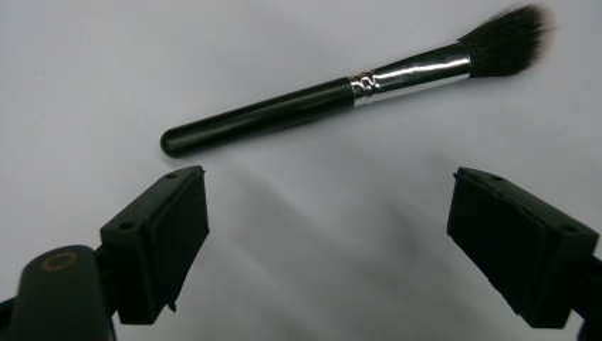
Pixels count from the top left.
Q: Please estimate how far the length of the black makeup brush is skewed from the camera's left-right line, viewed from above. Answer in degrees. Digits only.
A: 20
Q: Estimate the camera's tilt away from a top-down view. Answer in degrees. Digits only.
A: 11
